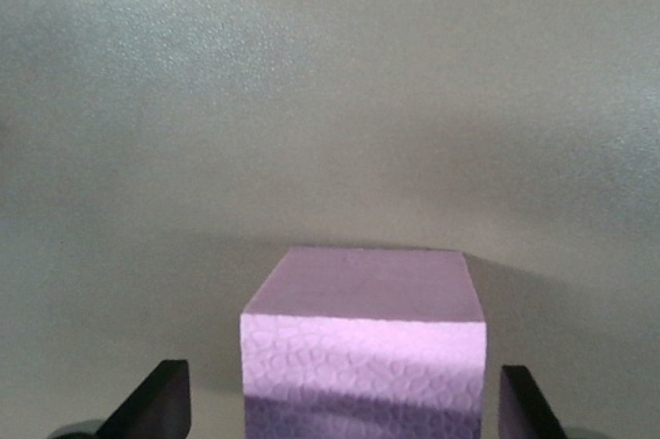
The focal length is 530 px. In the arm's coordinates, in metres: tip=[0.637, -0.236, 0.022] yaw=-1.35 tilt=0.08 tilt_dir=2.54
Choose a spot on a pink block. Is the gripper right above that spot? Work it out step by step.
Pink block: pixel (361, 383)
Where the gripper would land: (345, 391)
Gap right in the image ≈ 0.009 m
Gap up in the image ≈ 0.021 m
Image right, in the arm's axes = (cos(yaw), sin(yaw)) = (cos(-1.35), sin(-1.35)) = (0.219, -0.976)
Image up, in the arm's axes = (-sin(yaw), cos(yaw)) = (0.976, 0.219)
Move = gap right * image right + gap up * image up = 0.009 * (0.219, -0.976) + 0.021 * (0.976, 0.219) = (0.022, -0.004) m
Target = tip + move = (0.637, -0.236) + (0.022, -0.004) = (0.659, -0.240) m
Length of the move = sqrt(0.022^2 + (-0.004)^2) = 0.022 m
Lined up (within 0.02 m)? 0.022 >= 0.02, so no
